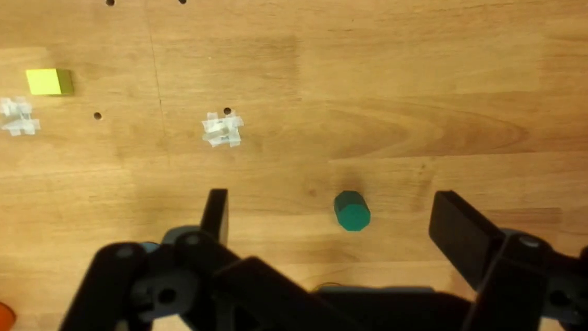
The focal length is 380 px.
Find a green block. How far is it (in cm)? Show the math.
Pixel: (353, 211)
Endpoints: (341, 191), (361, 230)
Span in the image = √((361 − 341)² + (230 − 191)²) = 44 px
Real span ≈ 5.3 cm
Distance = focal length × real span ÷ span in the image = 380 × 5.3 ÷ 44 = 45.8 cm
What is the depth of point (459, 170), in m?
0.476
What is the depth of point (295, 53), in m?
0.434
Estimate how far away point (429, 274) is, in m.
0.531
